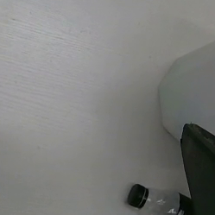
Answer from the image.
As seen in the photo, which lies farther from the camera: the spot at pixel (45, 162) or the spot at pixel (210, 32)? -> I think the spot at pixel (210, 32).
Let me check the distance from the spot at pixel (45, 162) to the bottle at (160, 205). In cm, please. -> It comes to 18.9 centimetres.
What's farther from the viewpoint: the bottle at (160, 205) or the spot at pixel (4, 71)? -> The bottle at (160, 205) is the more distant one.
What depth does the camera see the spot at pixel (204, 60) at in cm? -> I'd say 42.8 centimetres.
